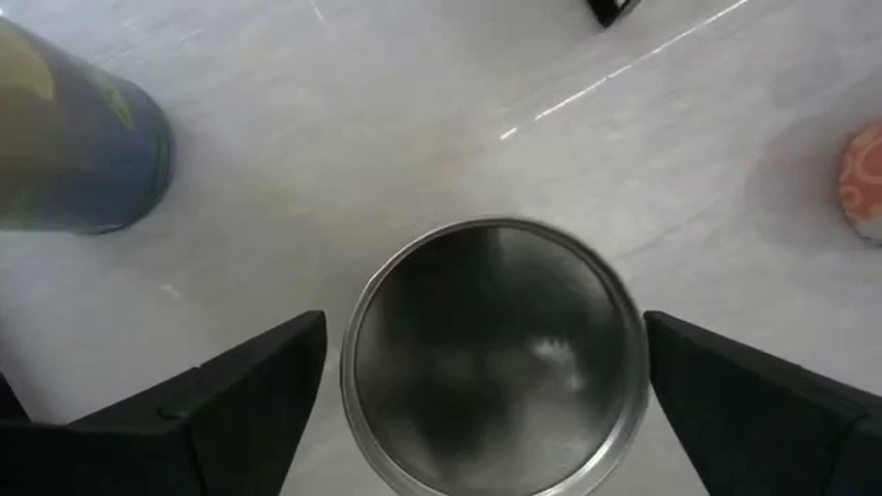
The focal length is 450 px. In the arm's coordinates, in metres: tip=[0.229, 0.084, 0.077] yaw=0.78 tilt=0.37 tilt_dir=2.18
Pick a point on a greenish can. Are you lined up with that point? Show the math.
Greenish can: at (87, 143)
Going straight down, the gripper lands at: (486, 330)
Offset right in the image ≈ -0.119 m
Offset up in the image ≈ 0.053 m
Image right, in the arm's axes = (cos(yaw), sin(yaw)) = (cos(0.78), sin(0.78)) = (0.711, 0.703)
Image up, in the arm's axes = (-sin(yaw), cos(yaw)) = (-0.703, 0.711)
Move = offset right × image right + offset up × image up = -0.119 × (0.711, 0.703) + 0.053 × (-0.703, 0.711) = (-0.122, -0.046) m
Goal = tip + move = (0.229, 0.084) + (-0.122, -0.046) = (0.107, 0.038) m
Distance to move = √((-0.122)² + (-0.046)²) = 0.130 m
Lined up (within 0.02 m)? 0.130 ≥ 0.02, so no
